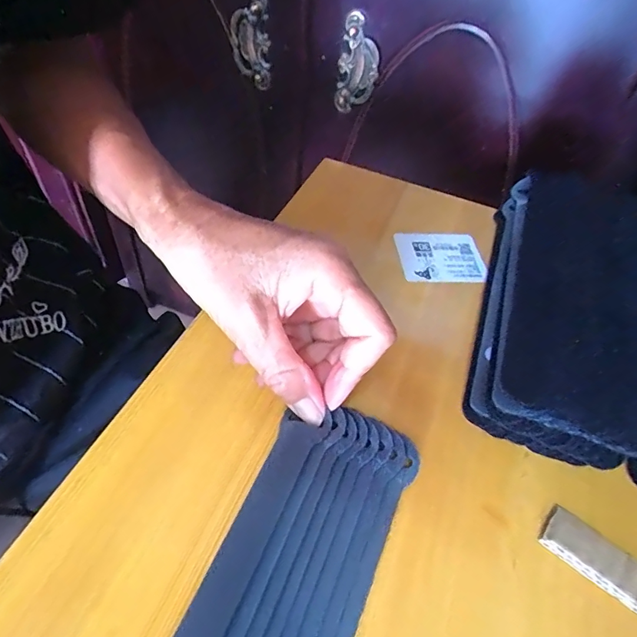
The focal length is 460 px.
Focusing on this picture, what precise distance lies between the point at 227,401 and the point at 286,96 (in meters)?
0.378

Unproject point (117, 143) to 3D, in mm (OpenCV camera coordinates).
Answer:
(-107, -93, 244)

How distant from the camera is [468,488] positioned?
21.5 cm

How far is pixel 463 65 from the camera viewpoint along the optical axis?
1.548ft

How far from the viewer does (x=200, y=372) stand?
24.3 cm

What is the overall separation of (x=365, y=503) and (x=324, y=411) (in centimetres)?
4.5

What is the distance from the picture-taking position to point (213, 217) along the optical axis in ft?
0.694

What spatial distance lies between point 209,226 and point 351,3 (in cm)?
32.4

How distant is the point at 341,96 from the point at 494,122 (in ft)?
0.509

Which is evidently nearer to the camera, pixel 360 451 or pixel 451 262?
pixel 360 451

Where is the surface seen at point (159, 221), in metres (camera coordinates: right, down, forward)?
(-0.074, -0.045, 0.214)

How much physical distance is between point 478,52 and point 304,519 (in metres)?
0.442

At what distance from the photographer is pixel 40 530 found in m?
0.187

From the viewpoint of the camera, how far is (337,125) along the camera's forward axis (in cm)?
49.4

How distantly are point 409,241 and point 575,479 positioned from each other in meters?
0.182

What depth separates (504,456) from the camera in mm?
225

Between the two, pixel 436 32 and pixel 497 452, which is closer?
pixel 497 452

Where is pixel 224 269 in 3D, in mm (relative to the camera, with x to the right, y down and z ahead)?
(-42, -22, 203)

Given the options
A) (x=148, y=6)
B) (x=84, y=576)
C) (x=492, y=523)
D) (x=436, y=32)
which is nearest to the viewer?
(x=84, y=576)

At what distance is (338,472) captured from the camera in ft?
0.667

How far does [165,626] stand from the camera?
0.170 meters

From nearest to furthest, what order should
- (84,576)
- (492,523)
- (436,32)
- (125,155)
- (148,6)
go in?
(84,576) → (492,523) → (125,155) → (436,32) → (148,6)

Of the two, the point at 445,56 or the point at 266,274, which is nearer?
the point at 266,274
